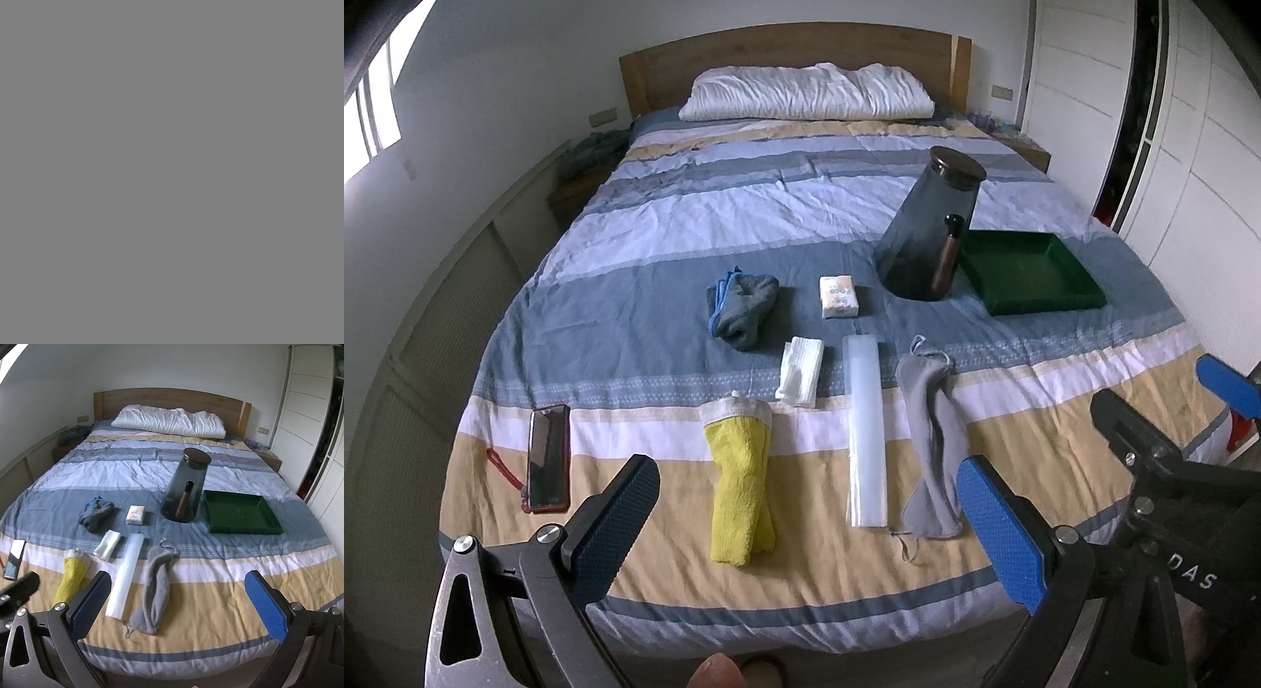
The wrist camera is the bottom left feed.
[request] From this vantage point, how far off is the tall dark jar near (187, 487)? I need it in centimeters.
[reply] 49.7 cm
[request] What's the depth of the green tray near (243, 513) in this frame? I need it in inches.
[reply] 26.9 in
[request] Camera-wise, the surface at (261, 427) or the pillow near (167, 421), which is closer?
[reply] the pillow near (167, 421)
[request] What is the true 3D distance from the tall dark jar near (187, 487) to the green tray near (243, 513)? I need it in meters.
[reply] 0.333 m
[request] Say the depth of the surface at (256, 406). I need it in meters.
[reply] 1.605 m
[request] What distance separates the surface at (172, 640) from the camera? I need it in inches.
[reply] 11.8 in
